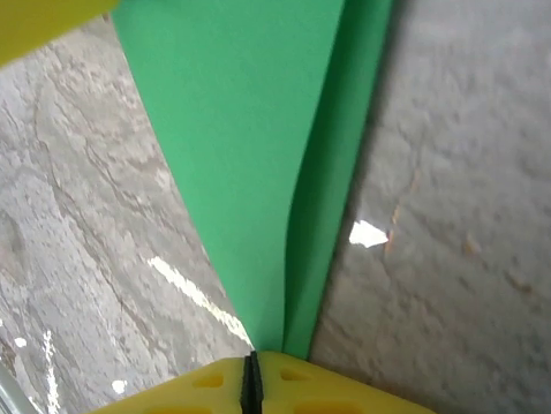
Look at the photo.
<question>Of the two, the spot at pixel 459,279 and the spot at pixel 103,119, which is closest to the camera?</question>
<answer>spot at pixel 459,279</answer>
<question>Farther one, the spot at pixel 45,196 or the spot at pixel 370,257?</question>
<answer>spot at pixel 45,196</answer>
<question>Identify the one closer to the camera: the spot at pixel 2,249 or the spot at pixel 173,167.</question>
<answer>spot at pixel 173,167</answer>
